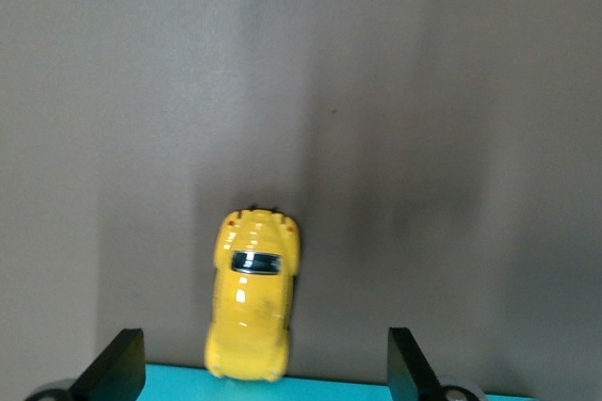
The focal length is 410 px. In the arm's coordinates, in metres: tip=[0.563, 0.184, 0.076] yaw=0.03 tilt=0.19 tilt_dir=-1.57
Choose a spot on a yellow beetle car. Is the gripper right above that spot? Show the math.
Yellow beetle car: pixel (258, 243)
Going straight down, the gripper lands at: (274, 266)
Error right in the image ≈ -0.008 m
Error up in the image ≈ 0.012 m
Image right, in the arm's axes = (cos(yaw), sin(yaw)) = (cos(0.03), sin(0.03)) = (1.000, 0.030)
Image up, in the arm's axes = (-sin(yaw), cos(yaw)) = (-0.030, 1.000)
Move = error right · image right + error up · image up = -0.008 · (1.000, 0.030) + 0.012 · (-0.030, 1.000) = (-0.008, 0.012) m
Target = tip + move = (0.563, 0.184) + (-0.008, 0.012) = (0.555, 0.196) m
Length of the move = √((-0.008)² + 0.012²) = 0.014 m
Lined up (within 0.02 m)? 0.014 < 0.02, so yes
